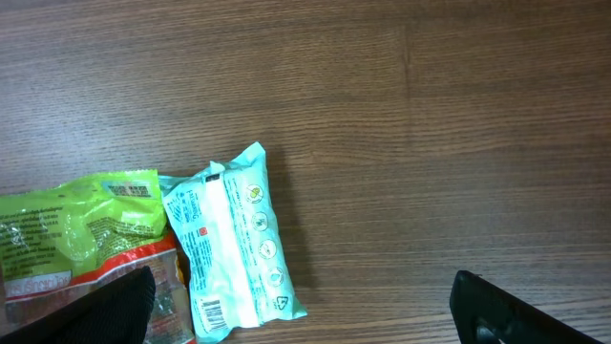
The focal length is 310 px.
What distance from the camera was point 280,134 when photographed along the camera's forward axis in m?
0.235

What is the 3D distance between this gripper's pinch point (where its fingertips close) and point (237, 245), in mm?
120

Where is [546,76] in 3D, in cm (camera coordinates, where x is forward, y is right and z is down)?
(23.1, 18.4, -7.1)

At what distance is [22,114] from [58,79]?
3.9cm

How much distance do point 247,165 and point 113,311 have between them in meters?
0.143

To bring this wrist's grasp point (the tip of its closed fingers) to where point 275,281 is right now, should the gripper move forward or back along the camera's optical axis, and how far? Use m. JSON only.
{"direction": "forward", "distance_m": 0.109}

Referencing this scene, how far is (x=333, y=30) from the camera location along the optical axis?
23.6 cm

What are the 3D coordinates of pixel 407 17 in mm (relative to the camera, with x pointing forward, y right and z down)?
(234, 80, -117)

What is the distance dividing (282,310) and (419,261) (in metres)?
0.108

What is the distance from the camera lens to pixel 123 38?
0.240 meters

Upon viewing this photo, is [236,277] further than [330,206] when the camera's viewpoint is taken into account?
No

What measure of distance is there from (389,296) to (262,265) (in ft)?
0.334

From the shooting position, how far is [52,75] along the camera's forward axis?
241 millimetres

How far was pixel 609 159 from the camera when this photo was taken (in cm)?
22.8

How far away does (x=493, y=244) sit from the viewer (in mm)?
230

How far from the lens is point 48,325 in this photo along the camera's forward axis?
0.060 meters

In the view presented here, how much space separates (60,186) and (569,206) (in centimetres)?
37.7

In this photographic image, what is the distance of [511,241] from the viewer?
23.0cm

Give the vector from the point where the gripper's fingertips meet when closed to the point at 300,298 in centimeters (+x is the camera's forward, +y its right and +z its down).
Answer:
(13.9, -0.2, 6.2)

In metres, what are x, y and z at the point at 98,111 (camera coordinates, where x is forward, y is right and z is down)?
(0.240, -0.159, -0.047)

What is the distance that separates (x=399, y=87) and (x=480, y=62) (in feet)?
0.211

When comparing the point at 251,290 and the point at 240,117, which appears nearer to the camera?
the point at 251,290

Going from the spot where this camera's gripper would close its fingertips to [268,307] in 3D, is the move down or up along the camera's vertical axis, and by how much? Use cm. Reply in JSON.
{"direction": "down", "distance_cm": 5.5}

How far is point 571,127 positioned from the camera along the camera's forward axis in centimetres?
23.0

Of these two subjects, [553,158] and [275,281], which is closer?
[275,281]
